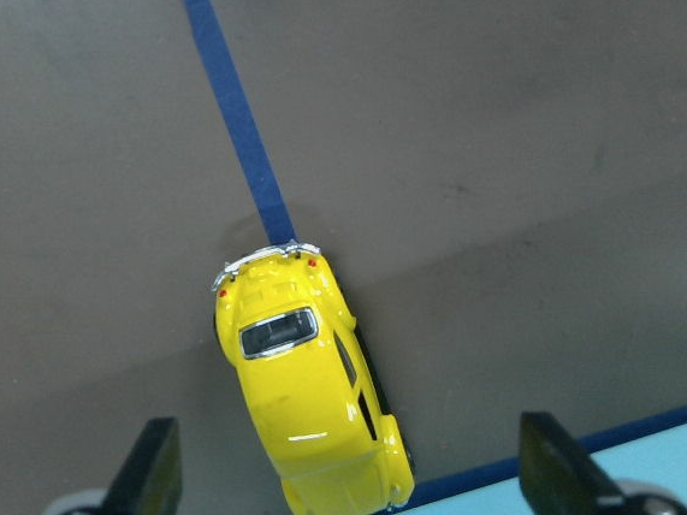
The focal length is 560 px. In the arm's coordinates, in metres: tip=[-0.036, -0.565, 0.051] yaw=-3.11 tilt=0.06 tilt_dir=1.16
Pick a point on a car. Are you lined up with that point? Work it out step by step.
Car: at (308, 389)
Going straight down, the gripper lands at: (342, 394)
Error right in the picture ≈ -0.011 m
Error up in the picture ≈ 0.002 m
Picture right, in the arm's axes = (cos(yaw), sin(yaw)) = (cos(-3.11), sin(-3.11)) = (-1.000, -0.032)
Picture up, in the arm's axes = (-sin(yaw), cos(yaw)) = (0.032, -1.000)
Move = error right × picture right + error up × picture up = -0.011 × (-1.000, -0.032) + 0.002 × (0.032, -1.000) = (0.011, -0.002) m
New position = tip + move = (-0.036, -0.565) + (0.011, -0.002) = (-0.025, -0.567) m
Distance to move = √(0.011² + (-0.002)²) = 0.011 m
Lined up (within 0.02 m)? 0.011 < 0.02, so yes
